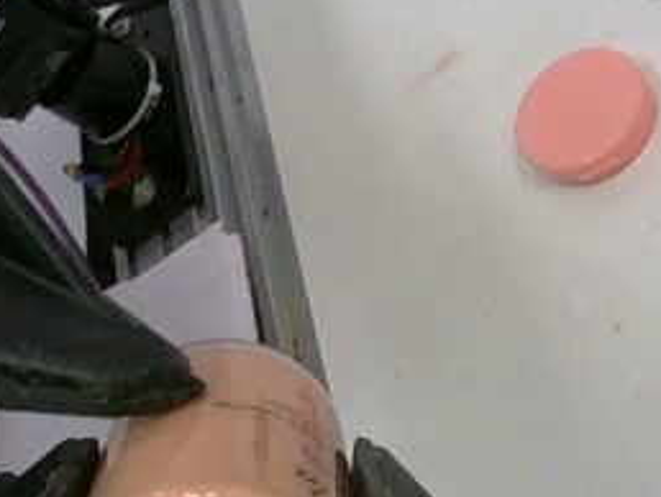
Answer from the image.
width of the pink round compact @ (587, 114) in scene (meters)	0.055
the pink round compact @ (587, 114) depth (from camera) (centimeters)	40.3
